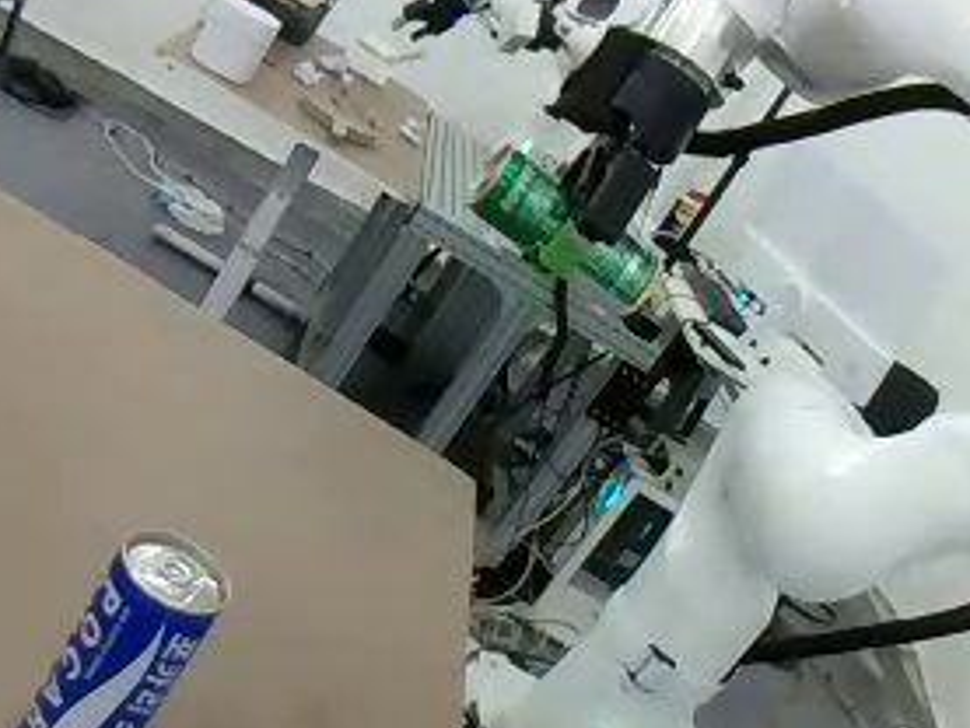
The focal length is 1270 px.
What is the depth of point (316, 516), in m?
0.922
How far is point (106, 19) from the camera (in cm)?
365.9
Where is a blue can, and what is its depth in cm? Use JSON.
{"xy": [117, 670], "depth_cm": 53.1}
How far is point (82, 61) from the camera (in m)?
3.758
